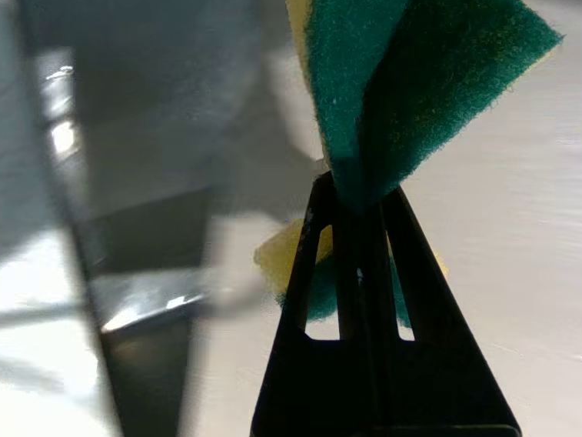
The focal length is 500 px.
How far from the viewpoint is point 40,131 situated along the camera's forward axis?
0.375 meters

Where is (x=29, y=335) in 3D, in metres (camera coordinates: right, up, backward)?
(-0.202, -0.090, -0.394)

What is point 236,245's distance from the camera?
1.556 feet

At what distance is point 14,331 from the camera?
38.8 cm

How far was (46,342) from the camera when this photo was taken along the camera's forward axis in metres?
0.401

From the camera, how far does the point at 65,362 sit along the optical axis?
0.409 meters

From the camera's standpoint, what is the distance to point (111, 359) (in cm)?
42.7

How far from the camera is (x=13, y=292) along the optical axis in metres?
0.383

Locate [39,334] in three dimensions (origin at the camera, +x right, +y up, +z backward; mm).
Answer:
(-196, -90, -398)

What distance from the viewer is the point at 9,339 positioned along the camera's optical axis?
385 millimetres

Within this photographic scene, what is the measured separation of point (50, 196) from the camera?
0.387 m

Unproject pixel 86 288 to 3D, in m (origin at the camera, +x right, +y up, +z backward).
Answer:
(-0.166, -0.057, -0.413)
